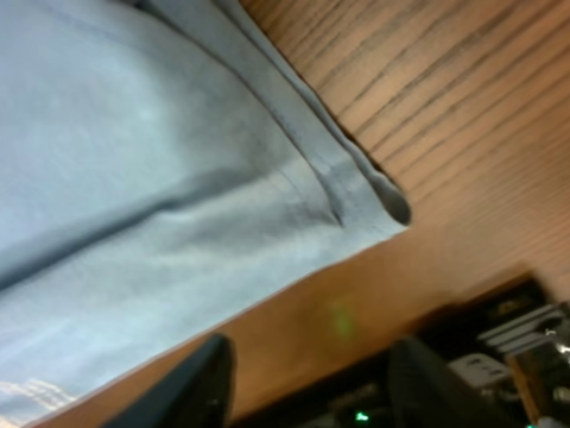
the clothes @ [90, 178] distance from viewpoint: 14.5cm
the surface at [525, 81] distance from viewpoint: 12.9cm
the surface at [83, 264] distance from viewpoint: 18.1cm
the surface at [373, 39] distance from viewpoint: 11.5cm
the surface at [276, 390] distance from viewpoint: 30.7cm
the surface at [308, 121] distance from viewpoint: 13.5cm
